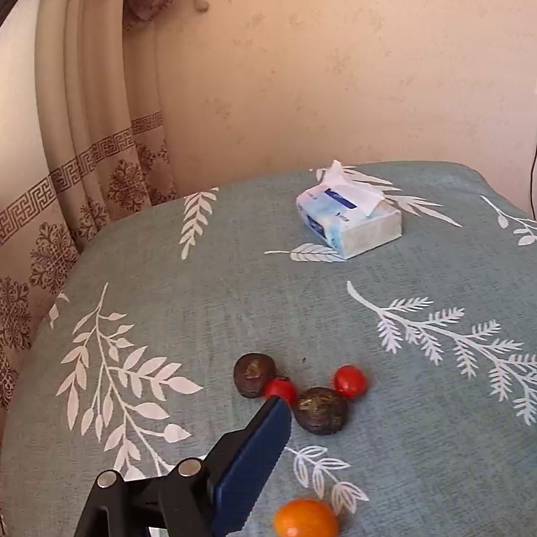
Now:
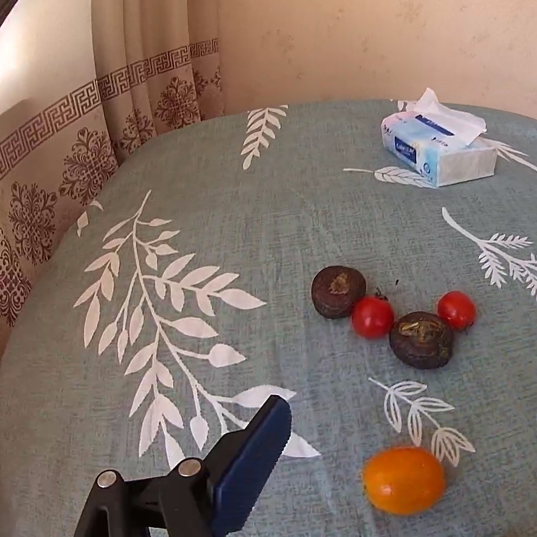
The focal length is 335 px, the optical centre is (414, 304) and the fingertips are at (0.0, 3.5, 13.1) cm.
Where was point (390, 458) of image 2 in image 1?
[289, 508]
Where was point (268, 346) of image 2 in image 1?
[206, 424]
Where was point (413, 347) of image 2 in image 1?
[309, 419]
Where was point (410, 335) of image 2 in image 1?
[306, 409]
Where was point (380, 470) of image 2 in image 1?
[287, 517]
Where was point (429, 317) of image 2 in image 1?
[323, 392]
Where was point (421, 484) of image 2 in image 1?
[321, 528]
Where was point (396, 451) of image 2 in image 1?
[295, 503]
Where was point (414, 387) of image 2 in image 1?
[316, 450]
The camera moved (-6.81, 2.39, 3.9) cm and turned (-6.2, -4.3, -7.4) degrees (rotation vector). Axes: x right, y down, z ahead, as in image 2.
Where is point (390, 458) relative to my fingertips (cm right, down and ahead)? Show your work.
Same point in image 1: (289, 508)
Lens distortion: too large to triangulate
Depth by eye ≈ 15.0 cm
Right of the camera ≈ -1.2 cm
Down from the camera ≈ 7.4 cm
Offset = (right, down, depth) − fingertips = (-1.2, 7.4, 15.0) − (0.0, 3.5, 13.1) = (-1.2, 3.9, 1.9) cm
Would the fingertips close on that exact spot? no
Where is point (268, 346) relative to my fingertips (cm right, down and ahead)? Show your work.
Same point in image 1: (206, 424)
Lens distortion: too large to triangulate
Depth by eye ≈ 20.9 cm
Right of the camera ≈ -9.8 cm
Down from the camera ≈ 2.8 cm
Offset = (right, down, depth) − fingertips = (-9.8, 2.8, 20.9) − (0.0, 3.5, 13.1) = (-9.8, -0.7, 7.8) cm
Would the fingertips close on that exact spot? no
